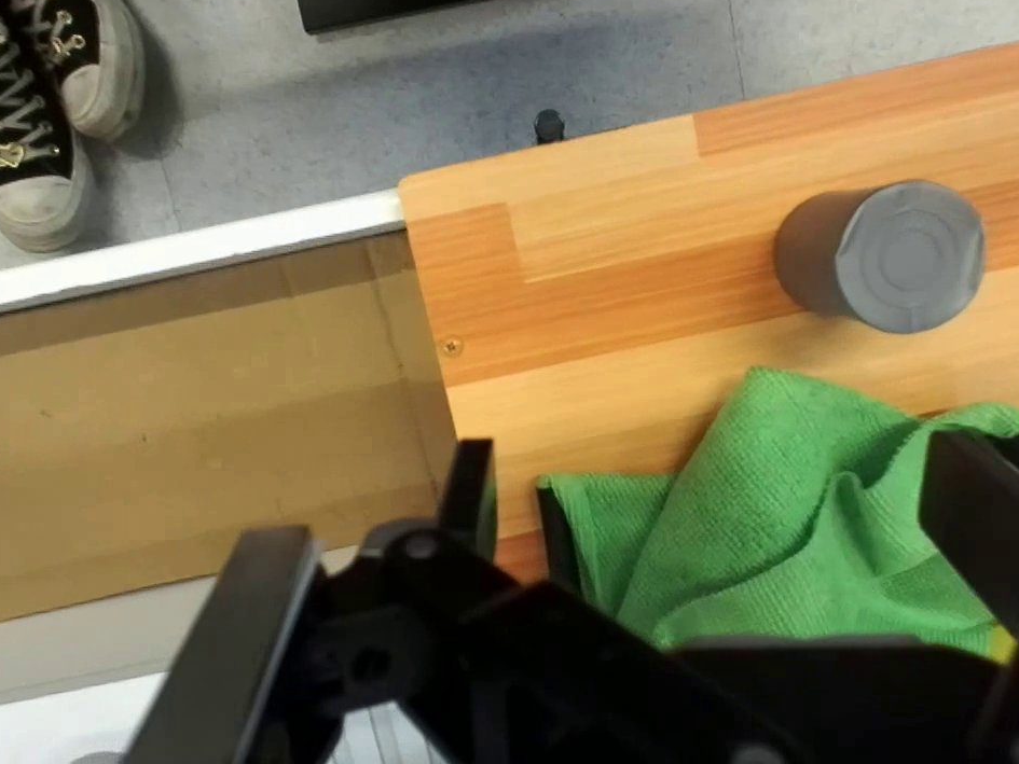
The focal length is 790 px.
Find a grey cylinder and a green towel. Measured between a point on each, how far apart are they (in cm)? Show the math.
Grey cylinder: at (878, 248), depth ~ 23.2 cm
Green towel: at (763, 544), depth ~ 27.6 cm
Gap across the image ~ 9.9 cm
Depth gap = 27.6 - 23.2 = 4.4 cm
Total distance = sqrt(gap across the image**2 + depth gap**2) = sqrt(9.9**2 + 4.4**2) = 10.8 cm
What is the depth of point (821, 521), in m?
0.274
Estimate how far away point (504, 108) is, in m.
0.816
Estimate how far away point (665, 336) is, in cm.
30.7
